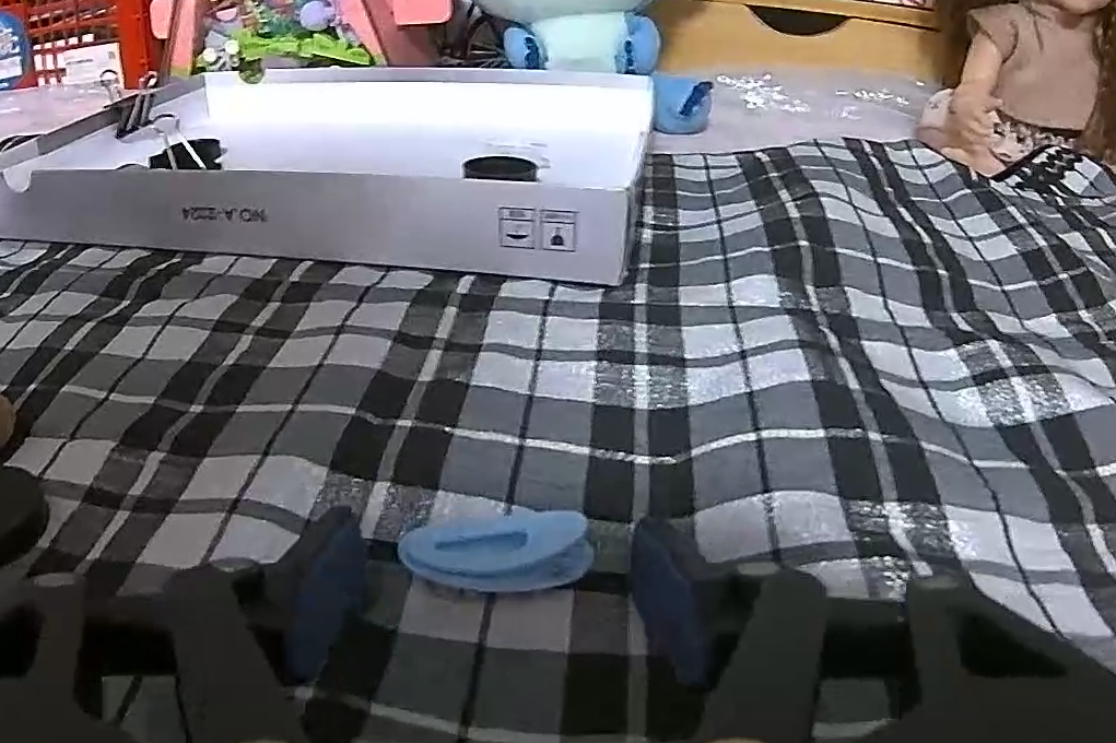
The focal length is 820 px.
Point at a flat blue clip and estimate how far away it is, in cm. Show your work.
Pixel: (494, 550)
Edge pixels: (397, 551), (594, 551)
Size in the image = 594 - 397 = 197 px
Physical size ≈ 4.1 cm
Distance = focal length × physical size / size in the image = 820 × 4.1 / 197 = 17.1 cm
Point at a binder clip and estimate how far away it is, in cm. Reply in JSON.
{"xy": [136, 109], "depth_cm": 43.6}
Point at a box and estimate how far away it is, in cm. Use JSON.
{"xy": [316, 216], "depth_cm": 28.9}
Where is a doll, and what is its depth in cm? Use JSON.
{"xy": [1048, 20], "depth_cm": 40.5}
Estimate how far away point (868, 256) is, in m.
0.288
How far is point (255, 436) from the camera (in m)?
0.202
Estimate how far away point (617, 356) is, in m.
0.240
